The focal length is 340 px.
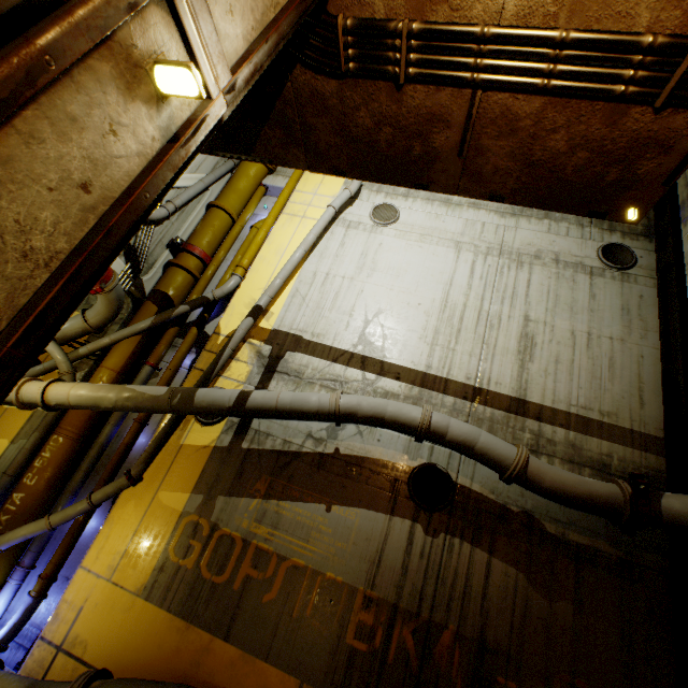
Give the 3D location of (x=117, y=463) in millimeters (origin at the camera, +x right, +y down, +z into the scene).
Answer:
(-4618, 2446, 7020)

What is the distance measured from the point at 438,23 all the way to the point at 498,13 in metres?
0.47

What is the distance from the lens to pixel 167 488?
6.64 meters

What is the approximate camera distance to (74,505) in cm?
627

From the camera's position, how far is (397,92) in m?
3.49

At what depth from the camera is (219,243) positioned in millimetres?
9766

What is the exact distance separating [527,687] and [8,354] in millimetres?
7291

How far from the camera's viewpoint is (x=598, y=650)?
16.7 feet

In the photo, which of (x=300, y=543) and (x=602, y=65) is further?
(x=300, y=543)

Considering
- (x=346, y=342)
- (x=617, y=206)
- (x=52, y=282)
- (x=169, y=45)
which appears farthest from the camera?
(x=346, y=342)

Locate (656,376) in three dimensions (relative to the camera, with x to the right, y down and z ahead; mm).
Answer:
(6202, 651, 6832)

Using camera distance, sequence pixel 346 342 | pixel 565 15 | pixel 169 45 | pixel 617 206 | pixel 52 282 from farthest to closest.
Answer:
1. pixel 346 342
2. pixel 617 206
3. pixel 565 15
4. pixel 169 45
5. pixel 52 282

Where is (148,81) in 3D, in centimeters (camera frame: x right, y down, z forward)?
(-80, -108, 142)

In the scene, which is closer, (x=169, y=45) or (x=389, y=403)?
(x=169, y=45)

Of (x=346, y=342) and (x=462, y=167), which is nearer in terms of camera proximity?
(x=462, y=167)

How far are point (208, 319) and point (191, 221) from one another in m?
3.13

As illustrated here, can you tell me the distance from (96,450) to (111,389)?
1.81 metres

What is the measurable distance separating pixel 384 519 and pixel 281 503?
6.24 ft

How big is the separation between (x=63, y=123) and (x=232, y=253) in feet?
30.1

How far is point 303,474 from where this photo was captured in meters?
6.55

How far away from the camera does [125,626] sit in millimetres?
5707

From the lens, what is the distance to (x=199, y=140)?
168 cm

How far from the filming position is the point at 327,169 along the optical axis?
15.0ft
